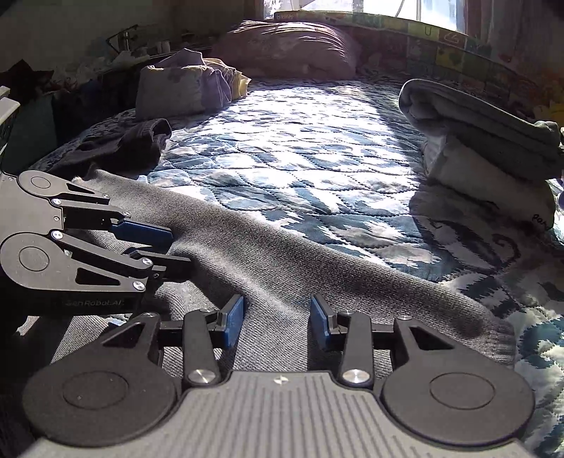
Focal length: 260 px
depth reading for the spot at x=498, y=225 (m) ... 0.218
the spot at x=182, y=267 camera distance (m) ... 0.182
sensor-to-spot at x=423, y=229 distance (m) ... 0.219
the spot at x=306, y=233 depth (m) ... 0.217
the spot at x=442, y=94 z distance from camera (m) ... 0.239
